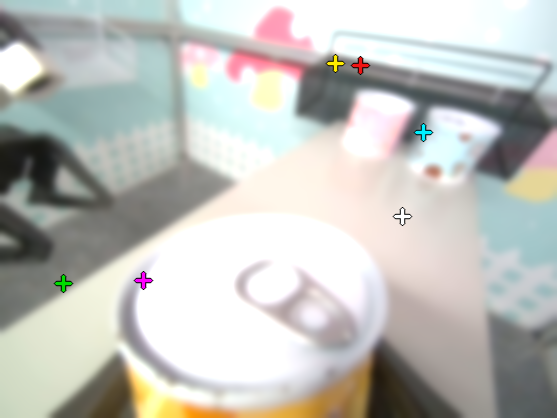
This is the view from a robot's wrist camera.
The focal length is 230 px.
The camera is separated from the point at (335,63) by 0.535 m.
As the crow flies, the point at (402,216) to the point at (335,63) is 0.434 m.
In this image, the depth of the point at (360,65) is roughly 0.517 m.
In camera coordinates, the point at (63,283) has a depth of 0.467 m.
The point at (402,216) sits 0.239 m from the camera.
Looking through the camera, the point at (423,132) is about 0.307 m away.
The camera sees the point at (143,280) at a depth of 0.074 m.
